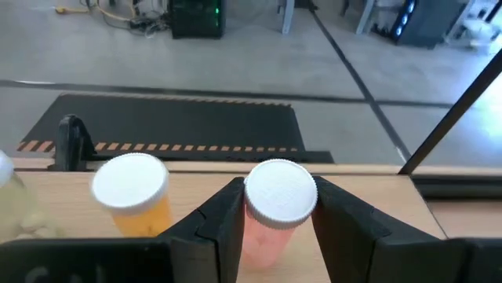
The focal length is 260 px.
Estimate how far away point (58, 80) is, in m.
1.734
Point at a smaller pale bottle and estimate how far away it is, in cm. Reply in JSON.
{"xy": [27, 223], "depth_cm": 12.5}
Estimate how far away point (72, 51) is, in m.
2.020
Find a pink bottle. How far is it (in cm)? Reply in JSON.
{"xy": [281, 189], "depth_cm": 9.1}
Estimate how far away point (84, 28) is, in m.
2.322
